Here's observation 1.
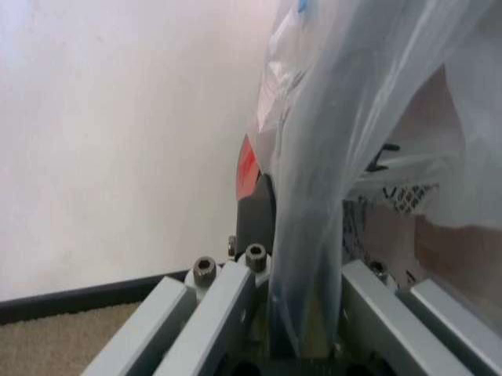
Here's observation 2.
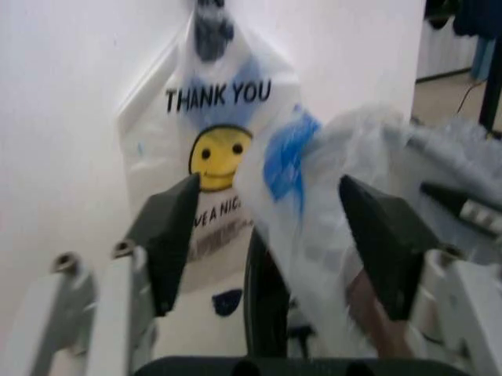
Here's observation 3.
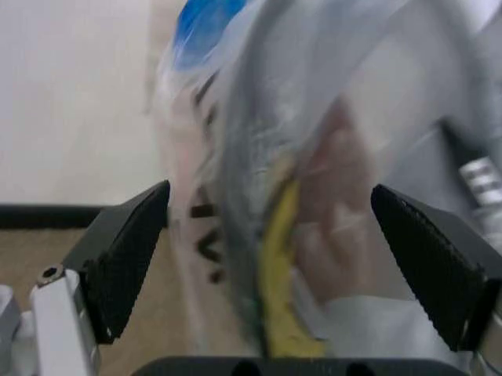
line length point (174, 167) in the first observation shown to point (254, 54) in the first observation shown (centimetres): 18
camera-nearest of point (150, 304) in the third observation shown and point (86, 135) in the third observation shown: point (86, 135) in the third observation shown
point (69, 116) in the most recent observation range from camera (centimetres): 41
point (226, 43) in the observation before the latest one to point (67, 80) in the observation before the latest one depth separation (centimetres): 6
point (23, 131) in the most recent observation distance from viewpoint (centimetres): 40
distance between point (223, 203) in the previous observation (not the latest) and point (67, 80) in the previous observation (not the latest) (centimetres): 26
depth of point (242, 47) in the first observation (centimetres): 33
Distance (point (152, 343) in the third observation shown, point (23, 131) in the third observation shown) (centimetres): 34
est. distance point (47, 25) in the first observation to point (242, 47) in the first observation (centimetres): 23
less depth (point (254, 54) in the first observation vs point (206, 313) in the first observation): point (206, 313) in the first observation
